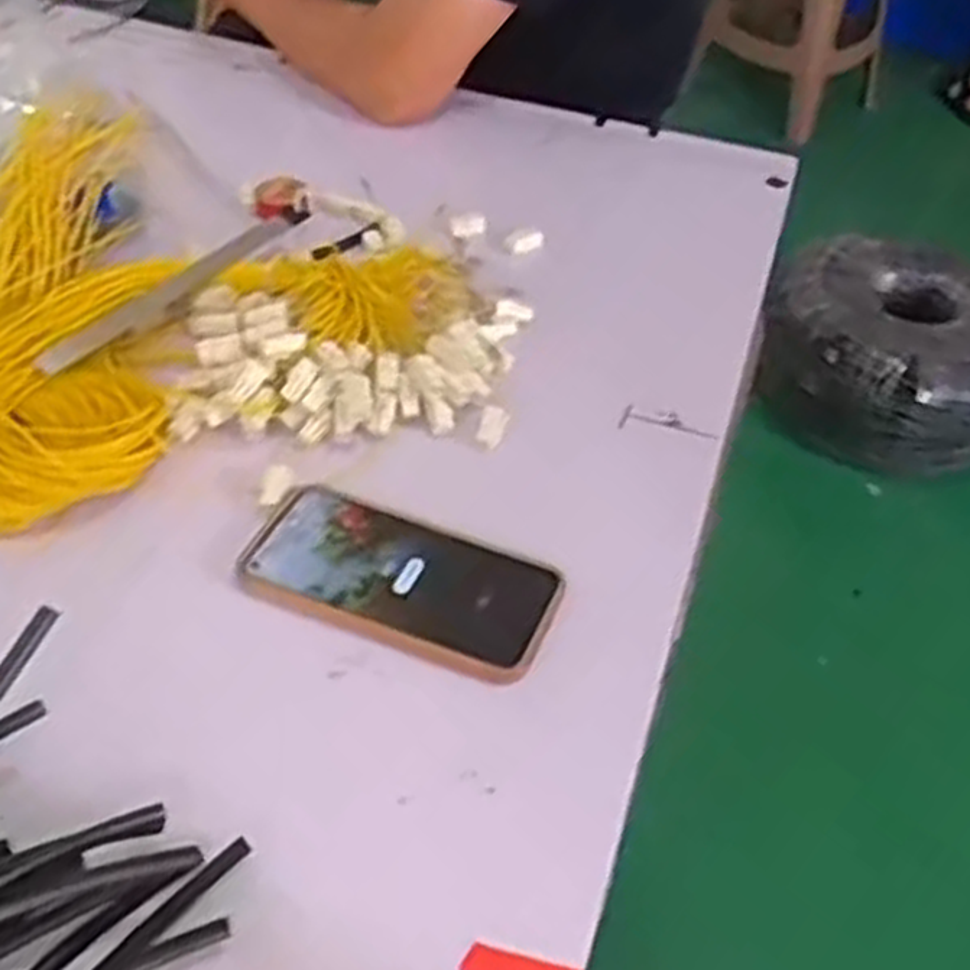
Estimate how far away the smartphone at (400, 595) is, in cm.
60.8
